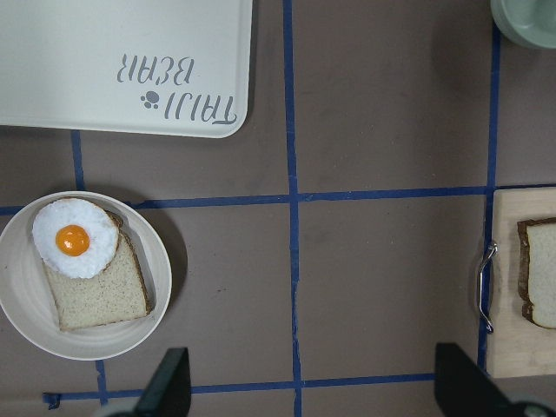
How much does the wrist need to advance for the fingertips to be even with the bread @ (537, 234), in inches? 11.9
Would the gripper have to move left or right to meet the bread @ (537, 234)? right
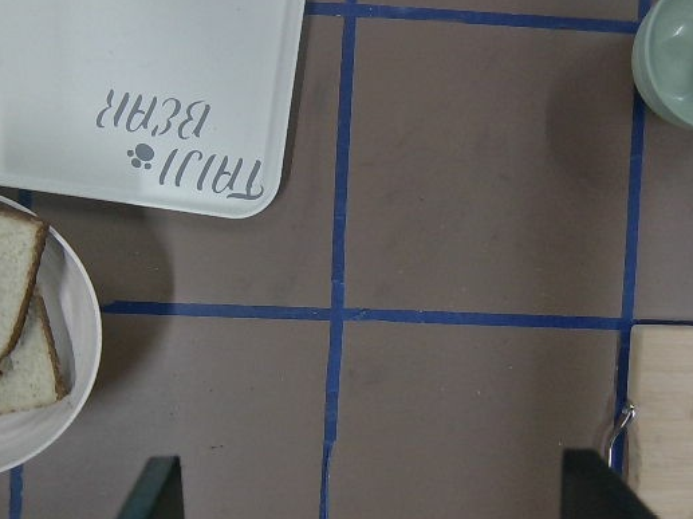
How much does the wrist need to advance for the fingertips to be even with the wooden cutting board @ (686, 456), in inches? 12.4
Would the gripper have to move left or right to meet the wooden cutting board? right
